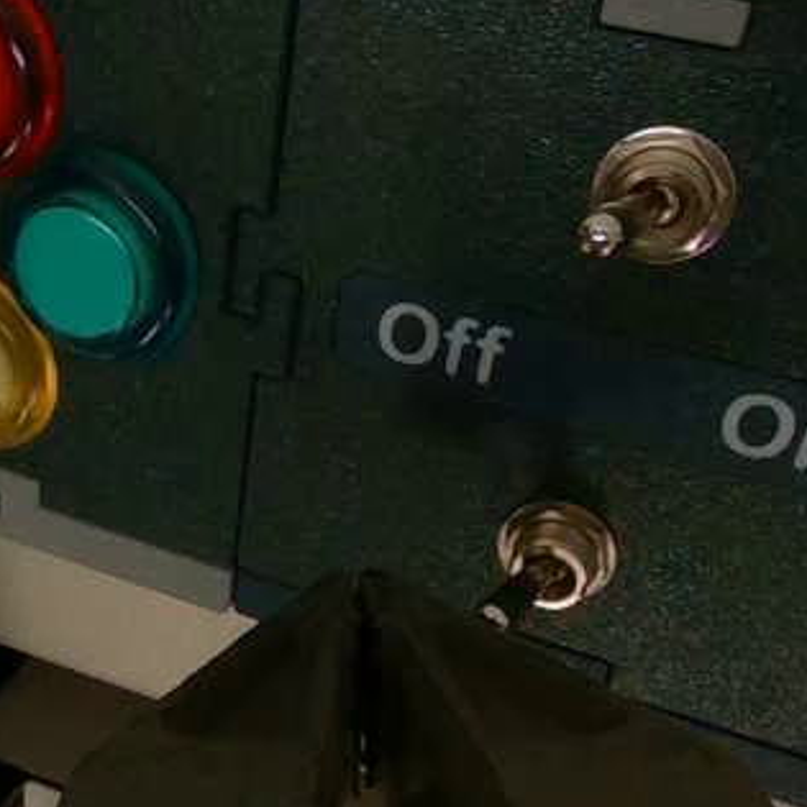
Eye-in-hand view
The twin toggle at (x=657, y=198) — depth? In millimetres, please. 133 mm
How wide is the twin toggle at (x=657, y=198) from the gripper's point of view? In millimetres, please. 18 mm
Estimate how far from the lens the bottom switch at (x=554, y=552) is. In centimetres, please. 15.8 cm
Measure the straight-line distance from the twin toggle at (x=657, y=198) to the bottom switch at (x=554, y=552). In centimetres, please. 5.3 cm
